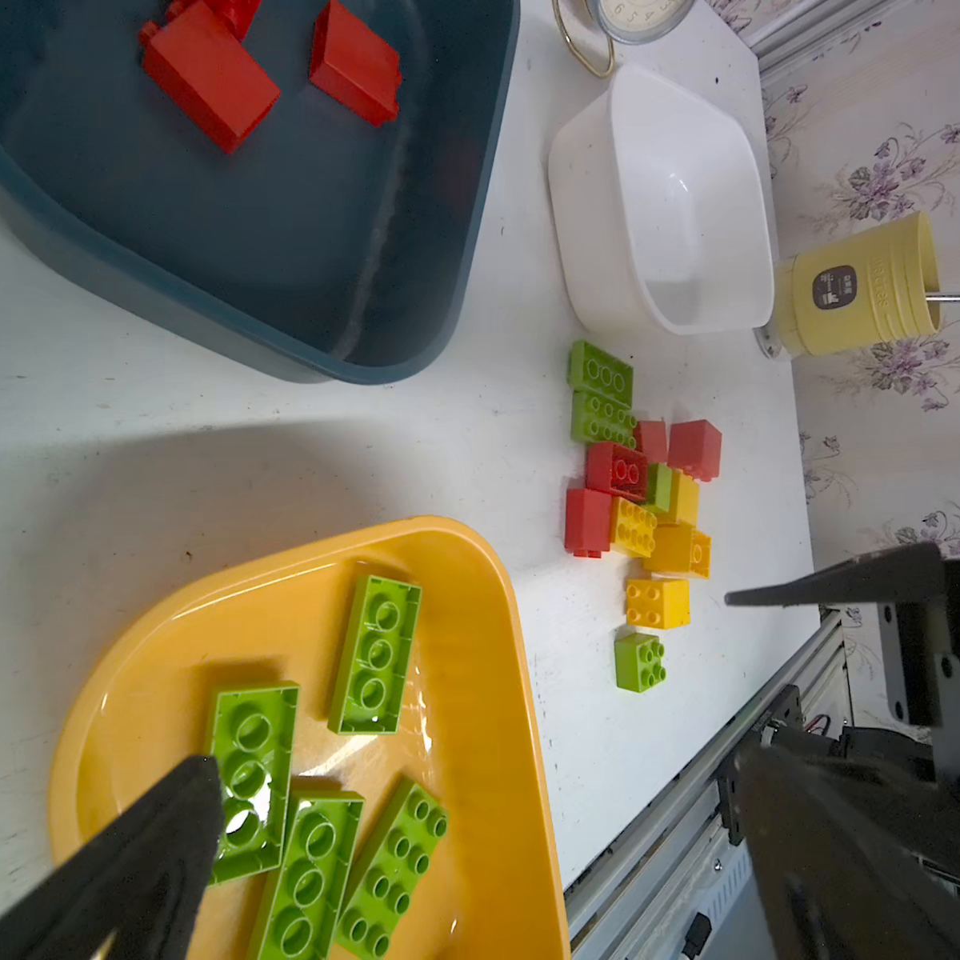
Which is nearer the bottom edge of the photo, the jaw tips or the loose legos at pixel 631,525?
the jaw tips
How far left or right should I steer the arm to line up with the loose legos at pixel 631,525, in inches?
4.3 inches right
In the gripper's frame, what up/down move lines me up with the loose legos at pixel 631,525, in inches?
4.7 inches down
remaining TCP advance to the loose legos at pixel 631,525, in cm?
about 27.1 centimetres
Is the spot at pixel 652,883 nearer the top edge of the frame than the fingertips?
no
